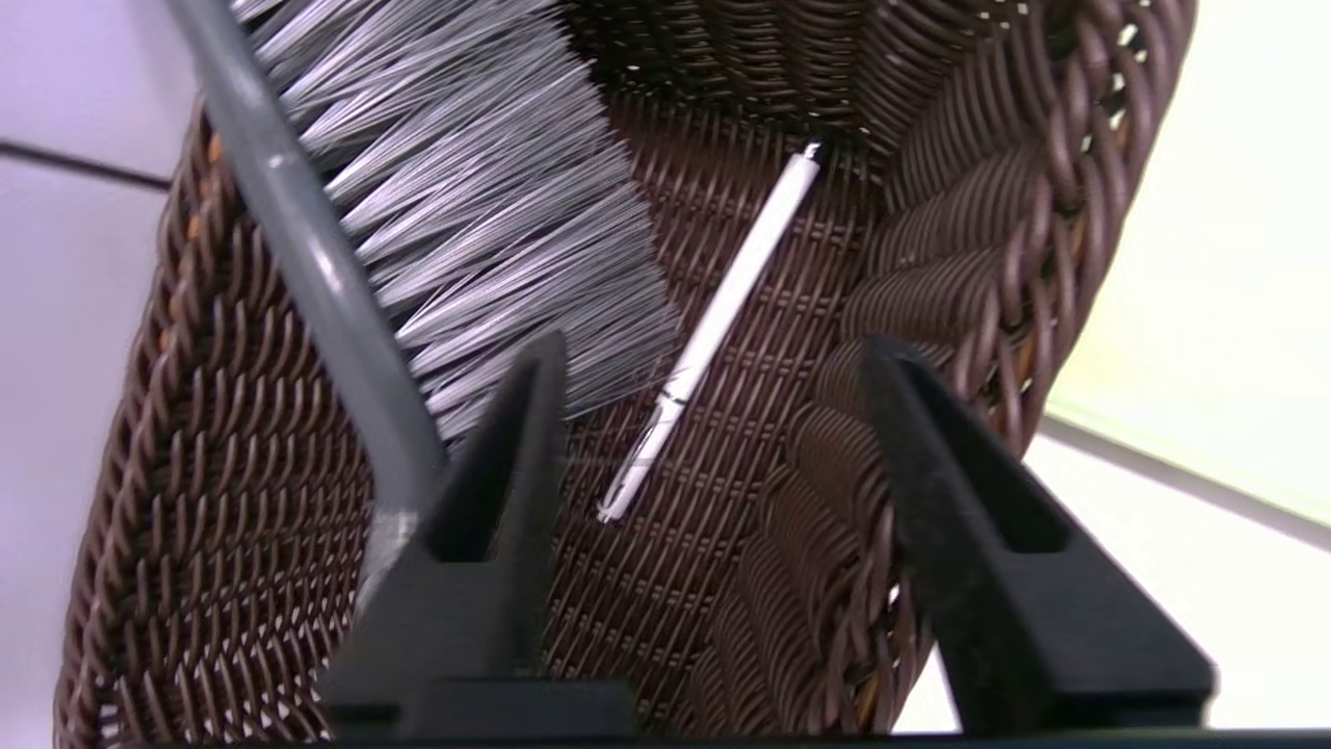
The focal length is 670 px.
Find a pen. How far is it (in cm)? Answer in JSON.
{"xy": [715, 332], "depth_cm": 21.8}
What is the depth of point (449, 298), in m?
0.129
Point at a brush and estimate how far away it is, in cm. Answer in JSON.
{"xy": [469, 197], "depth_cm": 12.9}
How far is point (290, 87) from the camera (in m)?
0.121
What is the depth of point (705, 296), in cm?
22.4
